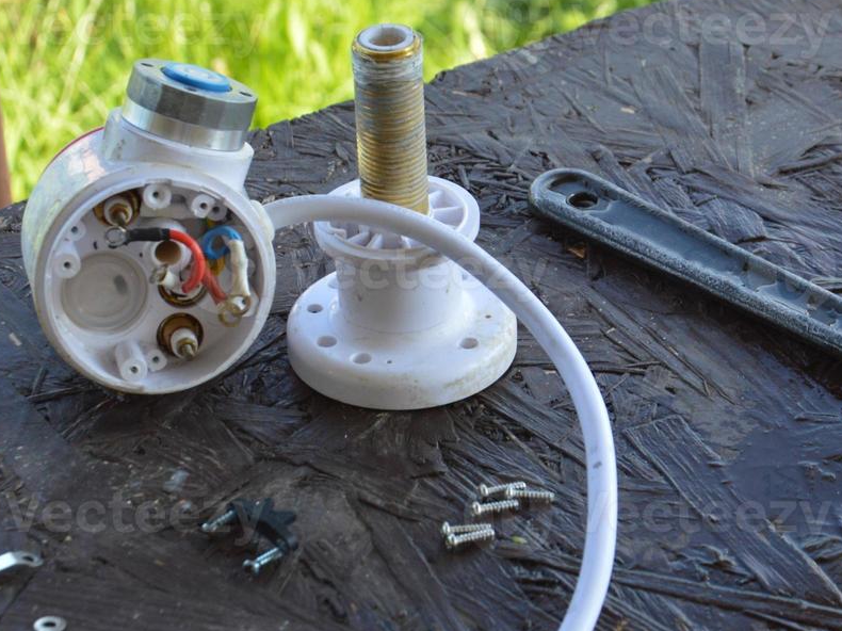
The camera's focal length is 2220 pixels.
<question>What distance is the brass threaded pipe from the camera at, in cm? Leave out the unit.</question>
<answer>62.7</answer>
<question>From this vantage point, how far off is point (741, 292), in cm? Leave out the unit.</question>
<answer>68.0</answer>
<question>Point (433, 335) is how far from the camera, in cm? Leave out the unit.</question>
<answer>65.1</answer>
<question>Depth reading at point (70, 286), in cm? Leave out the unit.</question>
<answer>61.8</answer>
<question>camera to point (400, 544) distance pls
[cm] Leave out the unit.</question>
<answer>59.9</answer>
